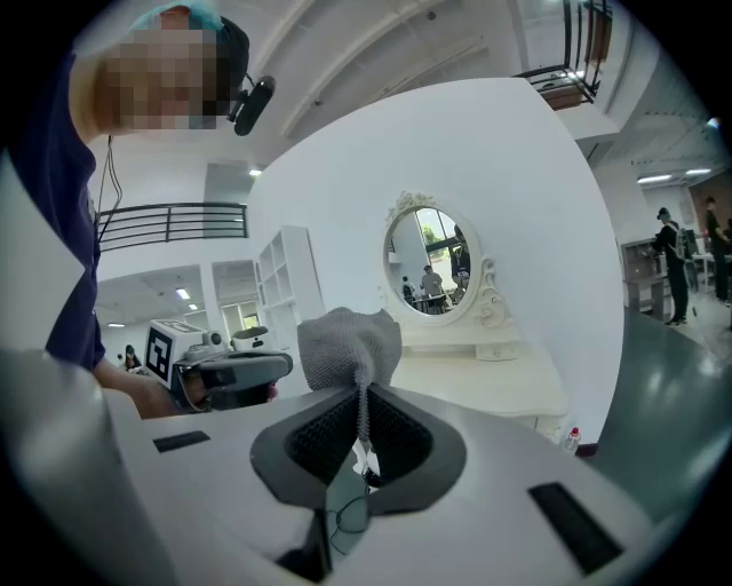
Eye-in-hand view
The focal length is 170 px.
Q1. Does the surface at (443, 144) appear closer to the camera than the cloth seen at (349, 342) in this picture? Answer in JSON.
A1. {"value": false}

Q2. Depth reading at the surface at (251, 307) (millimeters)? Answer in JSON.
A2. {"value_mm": 3131}

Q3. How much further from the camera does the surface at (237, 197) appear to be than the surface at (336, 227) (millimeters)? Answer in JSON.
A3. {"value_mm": 1619}

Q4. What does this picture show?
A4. It shows a gripper holding up a piece of grey fabric near a white vanity table with a mirror, with a person close by on the left.

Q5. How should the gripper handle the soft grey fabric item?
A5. Keep a firm pinch on the fabric and move it slowly so it doesn't slip out or snag on anything.

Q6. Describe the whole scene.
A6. A gripper with dark jaws holds a piece of grey textured fabric in front of a white dressing table with an ornate oval mirror. A person in a dark blue top and a head covering leans in on the left, near a handheld device with a black and white square marker on it. Behind them is a large bright indoor space with white walls, black railings on an upper level and other people standing on the right.

